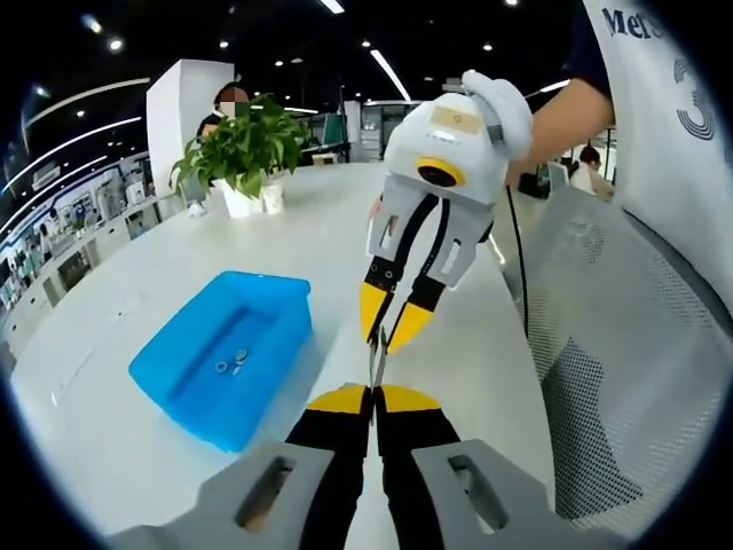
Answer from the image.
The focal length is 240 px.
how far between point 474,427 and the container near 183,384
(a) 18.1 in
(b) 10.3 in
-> (b)
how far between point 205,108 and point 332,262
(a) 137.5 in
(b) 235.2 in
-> (a)
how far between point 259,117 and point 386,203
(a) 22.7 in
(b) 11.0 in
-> (a)
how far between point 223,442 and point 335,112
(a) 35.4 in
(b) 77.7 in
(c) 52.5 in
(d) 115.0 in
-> (b)
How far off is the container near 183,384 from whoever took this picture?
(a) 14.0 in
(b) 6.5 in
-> (b)
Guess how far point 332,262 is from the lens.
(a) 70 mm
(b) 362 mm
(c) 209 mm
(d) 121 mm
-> (b)
